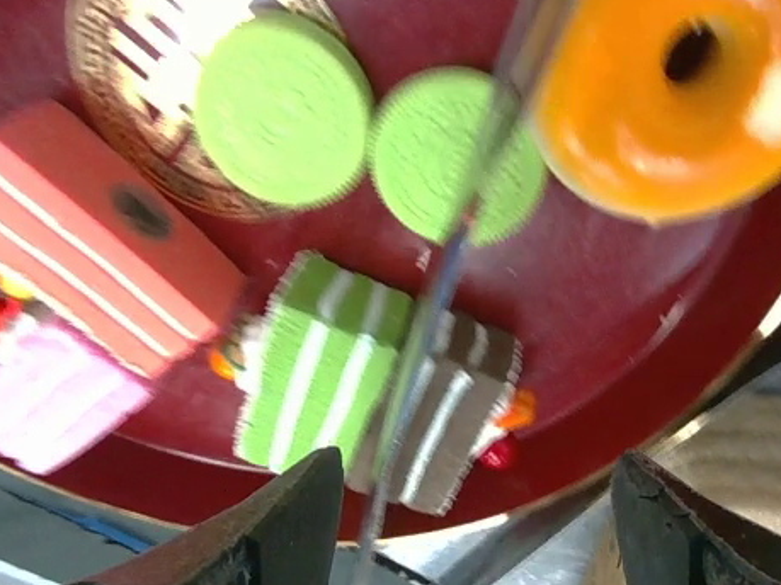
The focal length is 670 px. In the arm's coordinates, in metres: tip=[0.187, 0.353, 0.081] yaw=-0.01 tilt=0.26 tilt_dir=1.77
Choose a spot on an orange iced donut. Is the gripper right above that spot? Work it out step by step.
Orange iced donut: pixel (693, 85)
Spot straight below the gripper: (483, 340)
Error right in the picture ≈ 0.042 m
Error up in the picture ≈ 0.072 m
Picture right, in the arm's axes = (cos(yaw), sin(yaw)) = (cos(-0.01), sin(-0.01)) = (1.000, -0.010)
Picture up, in the arm's axes = (-sin(yaw), cos(yaw)) = (0.010, 1.000)
Move = error right · picture right + error up · picture up = 0.042 · (1.000, -0.010) + 0.072 · (0.010, 1.000) = (0.043, 0.072) m
Goal = tip + move = (0.187, 0.353) + (0.043, 0.072) = (0.230, 0.425) m
Distance to move = √(0.043² + 0.072²) = 0.084 m
Lined up (within 0.02 m)? 0.084 ≥ 0.02, so no
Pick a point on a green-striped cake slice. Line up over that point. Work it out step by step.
Green-striped cake slice: pixel (337, 323)
Spot straight below the gripper: (483, 340)
Error right in the picture ≈ -0.038 m
Error up in the picture ≈ 0.012 m
Picture right, in the arm's axes = (cos(yaw), sin(yaw)) = (cos(-0.01), sin(-0.01)) = (1.000, -0.010)
Picture up, in the arm's axes = (-sin(yaw), cos(yaw)) = (0.010, 1.000)
Move = error right · picture right + error up · picture up = -0.038 · (1.000, -0.010) + 0.012 · (0.010, 1.000) = (-0.038, 0.012) m
Goal = tip + move = (0.187, 0.353) + (-0.038, 0.012) = (0.149, 0.365) m
Distance to move = √((-0.038)² + 0.012²) = 0.040 m
Lined up before the move (within 0.02 m)? 0.040 ≥ 0.02, so no
